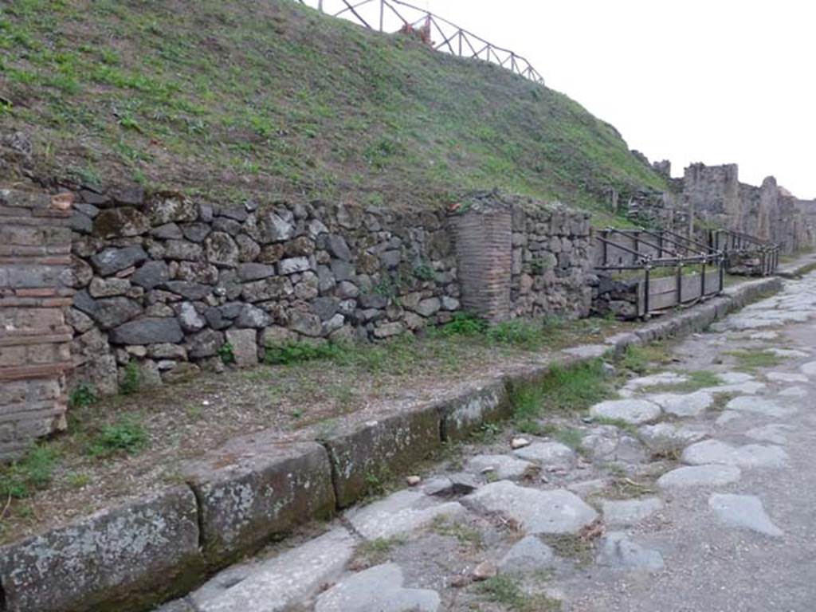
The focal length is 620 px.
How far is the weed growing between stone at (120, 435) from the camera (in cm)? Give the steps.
Endpoints: (86, 446), (146, 431)
Real span: about 31.9 cm
Span in pixels = sqrt((146 - 86)^2 + (446 - 431)^2) = 62 px
Distance = focal length * real span / span in pixels = 620 * 31.9 / 62 = 319.0 cm
